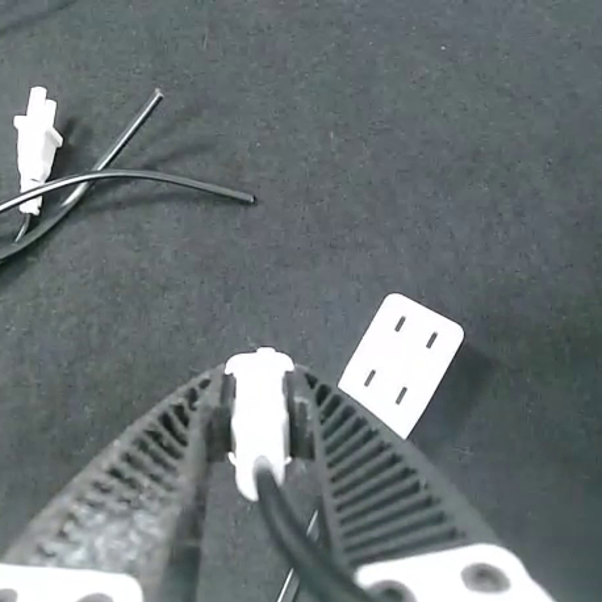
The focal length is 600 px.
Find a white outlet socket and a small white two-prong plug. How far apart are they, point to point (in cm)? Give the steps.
White outlet socket: at (406, 359), depth ≈ 19.8 cm
Small white two-prong plug: at (260, 418), depth ≈ 12.0 cm
Difference across the image ≈ 4.5 cm
Depth difference = 19.8 - 12.0 = 7.8 cm
Total distance = √(difference across the image² + depth difference²) = √(4.5² + 7.8²) = 9.0 cm
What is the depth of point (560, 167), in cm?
23.9
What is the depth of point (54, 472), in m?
0.22
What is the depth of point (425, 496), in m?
0.09
